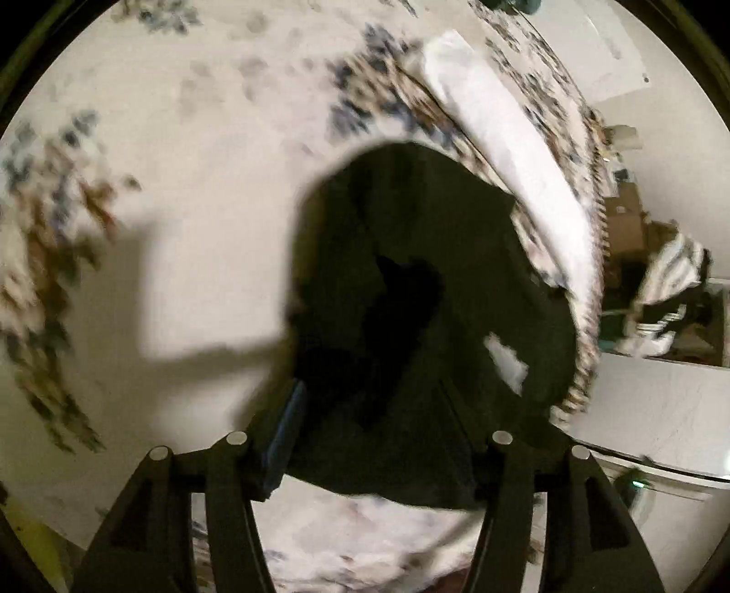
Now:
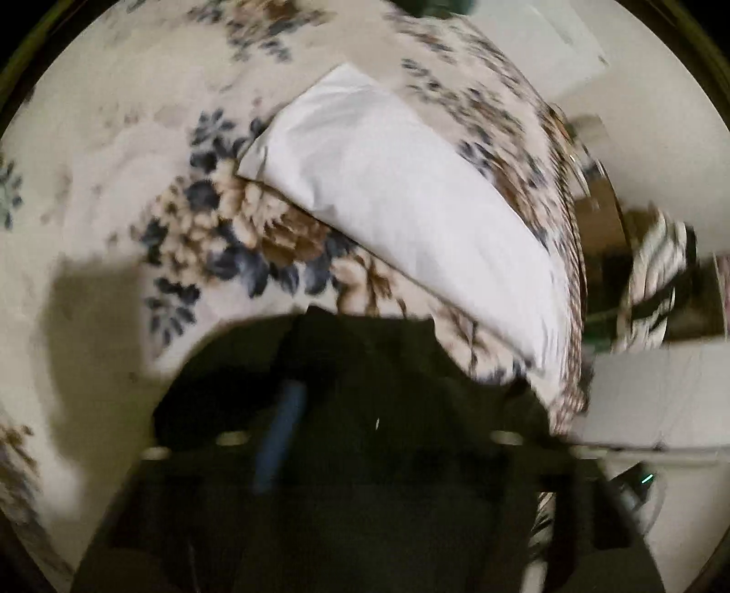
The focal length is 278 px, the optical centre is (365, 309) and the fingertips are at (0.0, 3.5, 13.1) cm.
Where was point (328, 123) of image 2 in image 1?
[452, 60]
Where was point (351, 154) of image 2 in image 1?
[465, 83]
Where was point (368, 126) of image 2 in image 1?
[473, 72]
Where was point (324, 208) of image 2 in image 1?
[451, 106]
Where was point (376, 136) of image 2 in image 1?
[478, 79]
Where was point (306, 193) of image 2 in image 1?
[441, 93]
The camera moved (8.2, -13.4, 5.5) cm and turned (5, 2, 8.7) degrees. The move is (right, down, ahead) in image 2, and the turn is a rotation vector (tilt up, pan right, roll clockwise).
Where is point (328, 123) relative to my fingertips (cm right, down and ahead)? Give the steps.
Same point in image 1: (452, 60)
Lens distortion: too large to triangulate
Depth ≈ 19.6 cm
Right of the camera ≈ -3.1 cm
Down from the camera ≈ -15.7 cm
Offset = (right, down, depth) − fingertips = (-3.1, -15.7, 19.6) − (0.0, 3.5, 13.1) = (-3.1, -19.2, 6.5) cm
Would closing now pinch that exact spot? no
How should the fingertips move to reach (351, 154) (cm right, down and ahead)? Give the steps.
Same point in image 1: (465, 83)
Lens distortion: too large to triangulate
Depth ≈ 20.3 cm
Right of the camera ≈ -1.2 cm
Down from the camera ≈ -12.7 cm
Offset = (right, down, depth) − fingertips = (-1.2, -12.7, 20.3) − (0.0, 3.5, 13.1) = (-1.2, -16.2, 7.2) cm
Would closing now pinch that exact spot? no
